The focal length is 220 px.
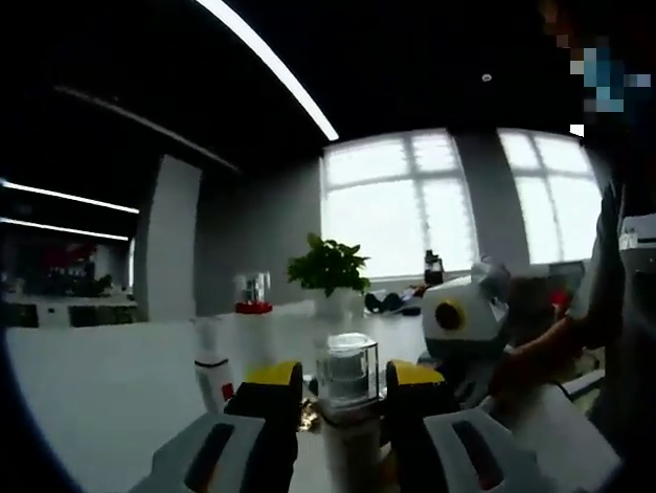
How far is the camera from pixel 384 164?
2494 mm

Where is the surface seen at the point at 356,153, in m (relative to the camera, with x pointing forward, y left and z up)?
(2.662, -0.349, 1.200)

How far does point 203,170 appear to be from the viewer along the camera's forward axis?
9.492 ft

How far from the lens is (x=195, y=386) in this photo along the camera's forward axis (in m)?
0.238

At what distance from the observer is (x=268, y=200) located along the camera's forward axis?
2.983 metres

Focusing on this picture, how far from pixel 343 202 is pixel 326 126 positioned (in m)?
0.936

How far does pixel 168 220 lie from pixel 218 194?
130.7 cm

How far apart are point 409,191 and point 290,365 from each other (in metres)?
2.524

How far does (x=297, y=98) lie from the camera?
172.3 centimetres

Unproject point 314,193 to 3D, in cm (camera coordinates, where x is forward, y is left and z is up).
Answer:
(273.9, 17.4, 67.1)

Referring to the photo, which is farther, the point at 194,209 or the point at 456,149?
the point at 194,209

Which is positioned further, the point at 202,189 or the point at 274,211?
the point at 202,189

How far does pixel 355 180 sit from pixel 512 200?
1889 mm

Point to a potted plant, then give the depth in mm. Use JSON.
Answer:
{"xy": [329, 271], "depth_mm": 939}

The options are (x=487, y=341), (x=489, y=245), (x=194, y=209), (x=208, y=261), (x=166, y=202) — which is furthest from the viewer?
(x=208, y=261)

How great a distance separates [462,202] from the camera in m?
2.073

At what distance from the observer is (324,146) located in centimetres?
277.9

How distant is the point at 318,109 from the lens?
75.59 inches

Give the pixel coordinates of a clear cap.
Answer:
(346, 372)
